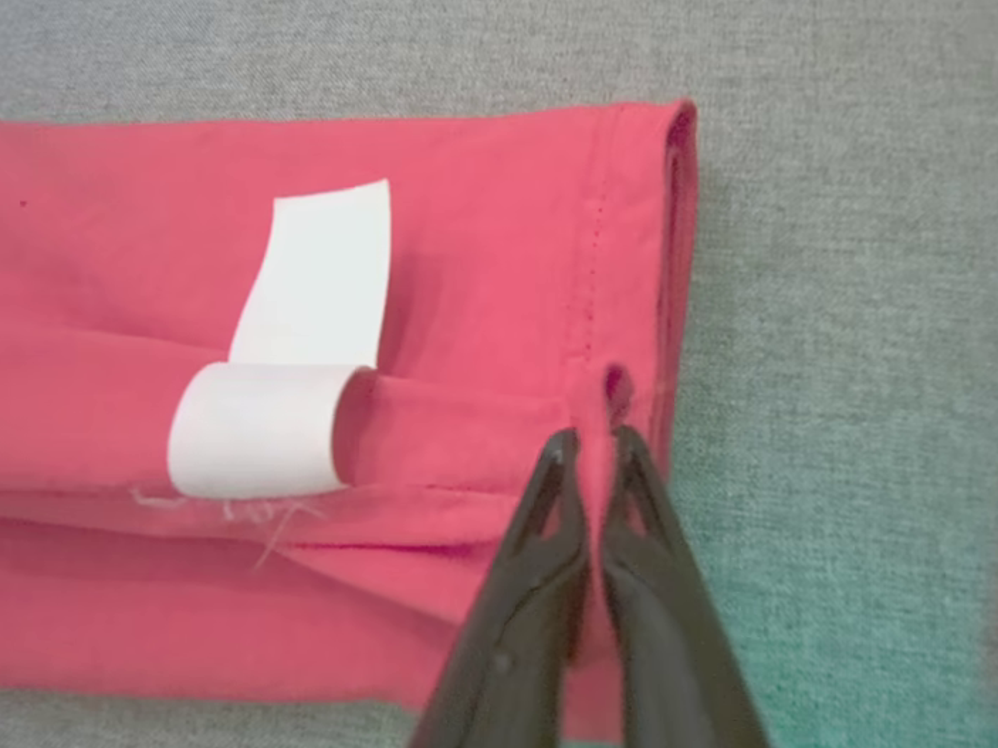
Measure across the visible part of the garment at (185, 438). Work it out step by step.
Actual size ≈ 12.1 cm
Endpoints: (179, 124), (190, 694)
Size in pixels = √((190 − 179)² + (694 − 124)²) = 570 px
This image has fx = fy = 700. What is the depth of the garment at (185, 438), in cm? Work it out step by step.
Depth = focal length × actual size ÷ size in pixels = 700 × 12.1 ÷ 570 = 14.9 cm
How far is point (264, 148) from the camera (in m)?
0.152
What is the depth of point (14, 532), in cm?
13.3
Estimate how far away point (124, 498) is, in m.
0.117
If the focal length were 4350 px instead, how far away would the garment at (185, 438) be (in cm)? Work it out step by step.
Depth = focal length × actual size ÷ size in pixels = 4350 × 12.1 ÷ 570 = 92.3 cm
